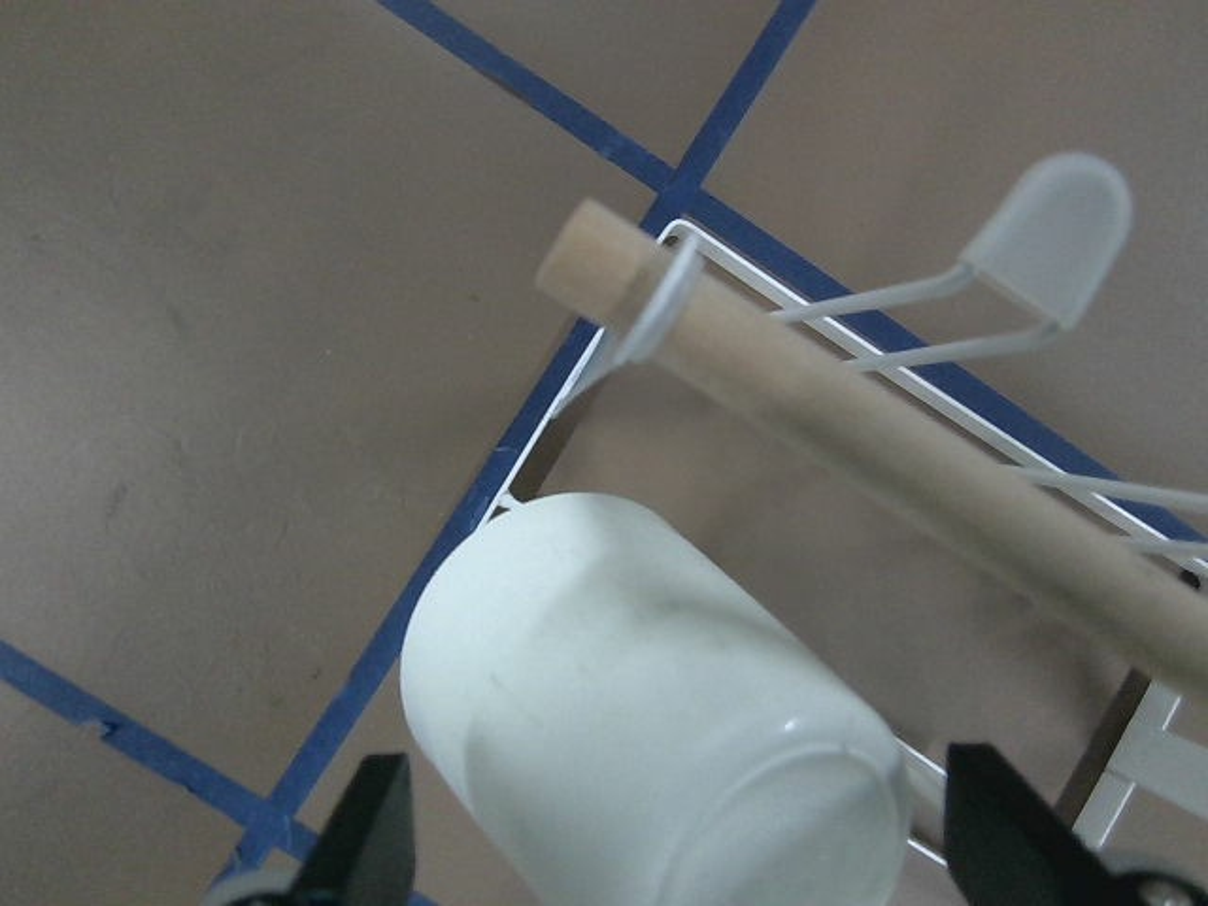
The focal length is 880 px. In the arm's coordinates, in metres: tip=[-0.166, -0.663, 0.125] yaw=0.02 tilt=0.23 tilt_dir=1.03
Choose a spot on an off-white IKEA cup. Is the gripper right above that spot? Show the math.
Off-white IKEA cup: at (640, 737)
Where the gripper would land: (672, 769)
Error right in the image ≈ -0.010 m
Error up in the image ≈ 0.014 m
Image right, in the arm's axes = (cos(yaw), sin(yaw)) = (cos(0.02), sin(0.02)) = (1.000, 0.020)
Image up, in the arm's axes = (-sin(yaw), cos(yaw)) = (-0.020, 1.000)
Move = error right × image right + error up × image up = -0.010 × (1.000, 0.020) + 0.014 × (-0.020, 1.000) = (-0.010, 0.014) m
Target = tip + move = (-0.166, -0.663) + (-0.010, 0.014) = (-0.176, -0.649) m
Distance to move = √((-0.010)² + 0.014²) = 0.017 m
Lined up (within 0.02 m)? 0.017 < 0.02, so yes
